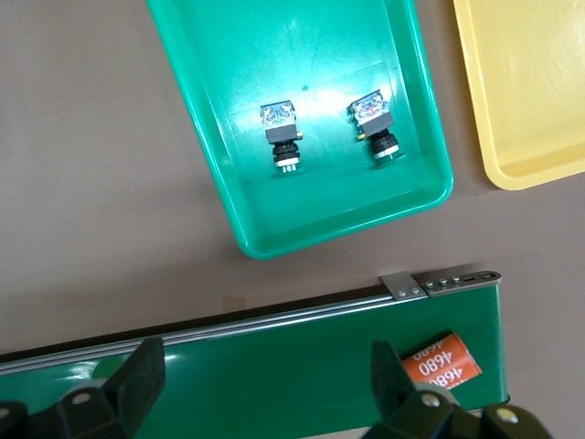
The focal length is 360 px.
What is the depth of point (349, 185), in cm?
41.4
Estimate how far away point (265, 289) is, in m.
0.446
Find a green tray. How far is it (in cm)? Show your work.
Position in the image: (242, 55)
Endpoints: (198, 132), (426, 62)
Size in the image = sqrt((426 - 198)^2 + (132 - 62)^2) = 239 px
True size: about 24.9 cm
Depth = focal length * true size / size in the image = 360 * 24.9 / 239 = 37.5 cm
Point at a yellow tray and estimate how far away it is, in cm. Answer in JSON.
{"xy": [523, 45], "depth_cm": 37.5}
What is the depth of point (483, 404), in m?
0.405
